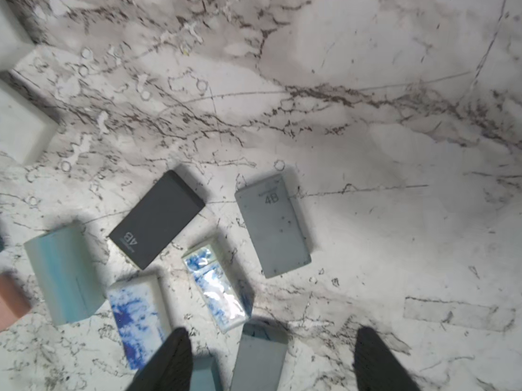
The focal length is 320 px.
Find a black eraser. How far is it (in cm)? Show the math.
Pixel: (169, 205)
Endpoints: (124, 253), (188, 186)
Size in the image = √((188 - 124)² + (253 - 186)²) = 93 px
True size ≈ 4.6 cm
Distance = focal length · true size / size in the image = 320 · 4.6 / 93 = 15.8 cm
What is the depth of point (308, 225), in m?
0.168
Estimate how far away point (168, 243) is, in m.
0.161
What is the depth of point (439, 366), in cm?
17.5
